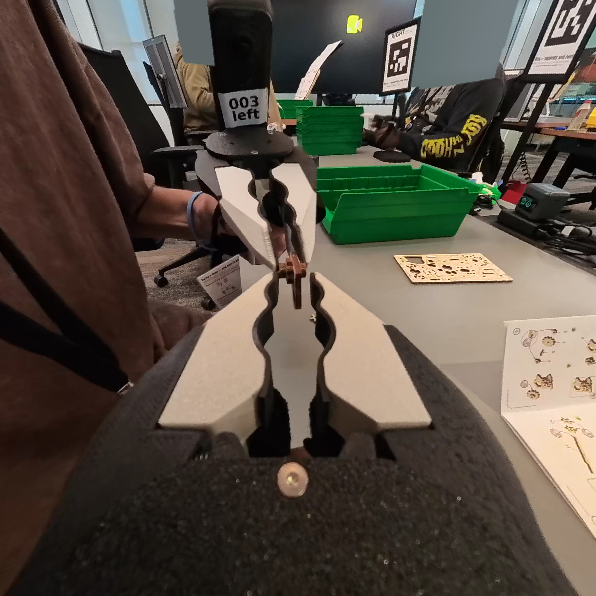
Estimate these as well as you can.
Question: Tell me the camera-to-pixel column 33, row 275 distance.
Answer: Maybe 16.4 cm.

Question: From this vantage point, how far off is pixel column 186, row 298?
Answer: I'd estimate 141.3 cm.

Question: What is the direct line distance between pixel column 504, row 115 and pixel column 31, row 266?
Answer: That's roughly 165.9 cm.

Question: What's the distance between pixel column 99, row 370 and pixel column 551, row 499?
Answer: I get 35.5 cm.

